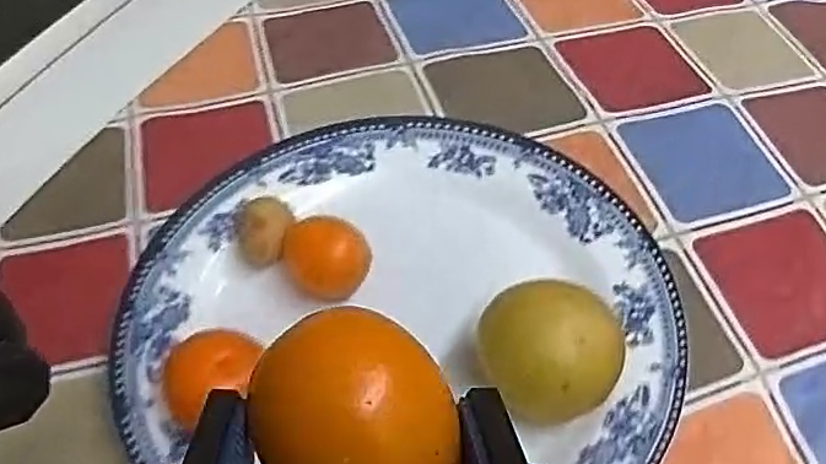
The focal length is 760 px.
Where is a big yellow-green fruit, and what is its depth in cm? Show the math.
Location: (549, 340)
Edges: (520, 283), (584, 412)
Span in pixels = sqrt((584 - 520)^2 + (412 - 283)^2) = 144 px
Physical span: about 4.7 cm
Distance from the camera = focal length * physical span / span in pixels = 760 * 4.7 / 144 = 24.8 cm
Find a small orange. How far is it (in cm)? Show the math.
Location: (215, 357)
Edges: (165, 400), (251, 338)
Span in pixels = sqrt((251 - 165)^2 + (400 - 338)^2) = 106 px
Physical span: about 3.6 cm
Distance from the camera = focal length * physical span / span in pixels = 760 * 3.6 / 106 = 25.8 cm
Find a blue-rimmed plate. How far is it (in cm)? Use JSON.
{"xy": [460, 208], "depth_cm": 32.1}
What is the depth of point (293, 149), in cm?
34.4
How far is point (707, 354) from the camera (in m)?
0.264
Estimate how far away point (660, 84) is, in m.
0.371
